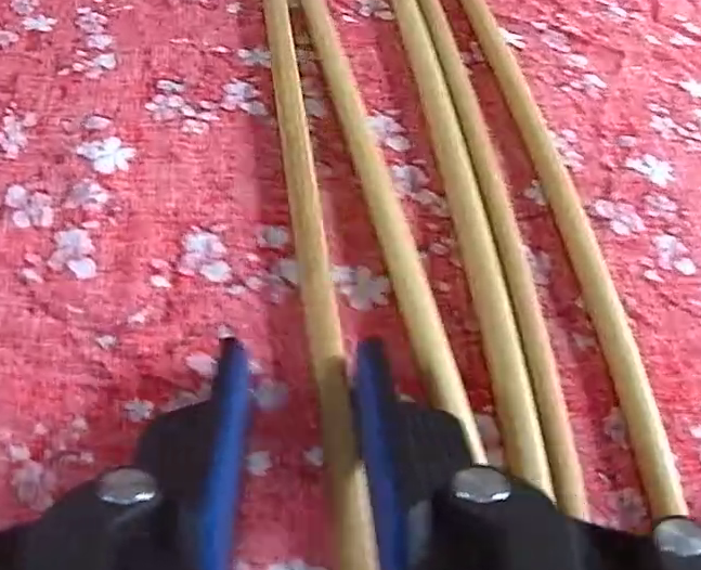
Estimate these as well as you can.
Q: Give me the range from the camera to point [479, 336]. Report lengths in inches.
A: About 5.6 in.
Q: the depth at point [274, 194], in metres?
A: About 0.154 m.
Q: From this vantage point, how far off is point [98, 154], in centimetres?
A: About 15.1 cm.
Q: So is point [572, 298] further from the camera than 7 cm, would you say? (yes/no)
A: Yes.
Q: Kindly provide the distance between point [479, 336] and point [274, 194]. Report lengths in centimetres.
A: About 5.7 cm.
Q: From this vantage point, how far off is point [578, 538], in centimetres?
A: About 7.2 cm.
